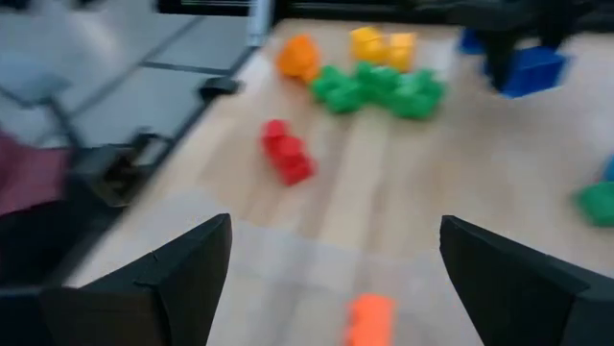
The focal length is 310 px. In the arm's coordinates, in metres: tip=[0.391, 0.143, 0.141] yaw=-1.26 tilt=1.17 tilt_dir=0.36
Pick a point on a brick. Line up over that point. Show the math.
Brick: pixel (530, 67)
Where the gripper would land: (343, 329)
Error right in the image ≈ 0.205 m
Error up in the image ≈ 0.232 m
Image right, in the arm's axes = (cos(yaw), sin(yaw)) = (cos(-1.26), sin(-1.26)) = (0.306, -0.952)
Image up, in the arm's axes = (-sin(yaw), cos(yaw)) = (0.952, 0.306)
Move = error right × image right + error up × image up = 0.205 × (0.306, -0.952) + 0.232 × (0.952, 0.306) = (0.284, -0.124) m
Target = tip + move = (0.391, 0.143) + (0.284, -0.124) = (0.675, 0.019) m
Distance to move = √(0.284² + (-0.124)²) = 0.310 m
Lined up before moving (within 0.02 m)? 0.310 ≥ 0.02, so no
